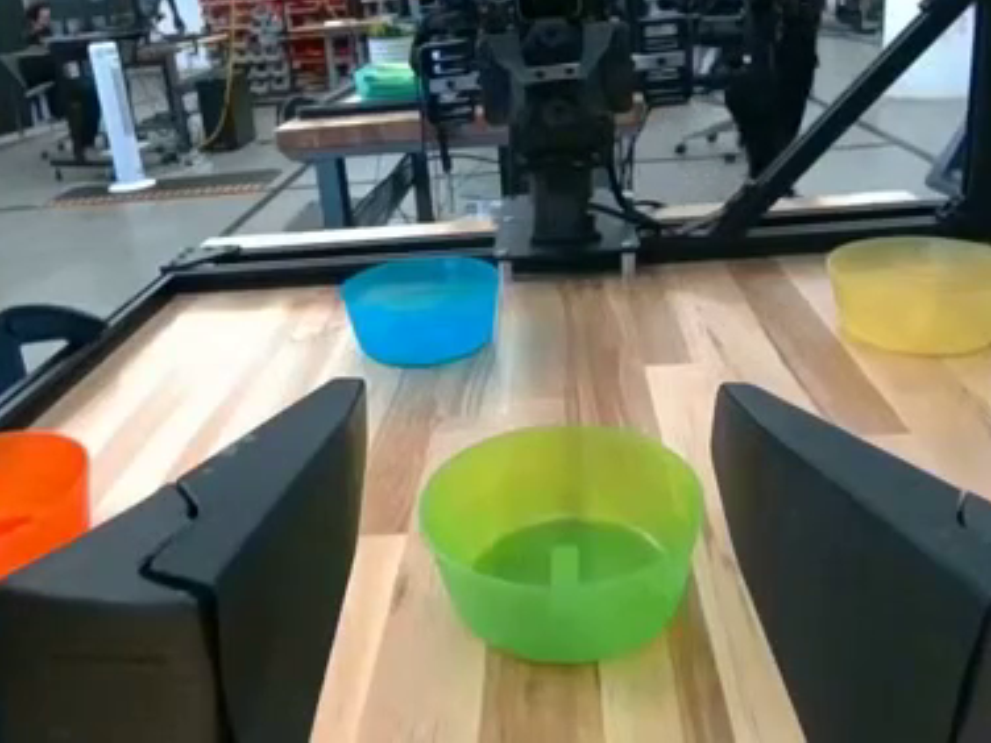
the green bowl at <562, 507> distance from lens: 41.8 cm
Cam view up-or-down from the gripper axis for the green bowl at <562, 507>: down
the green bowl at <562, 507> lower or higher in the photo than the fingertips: lower
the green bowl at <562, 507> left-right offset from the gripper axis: 3.1 cm to the right
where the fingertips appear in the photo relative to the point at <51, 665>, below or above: above
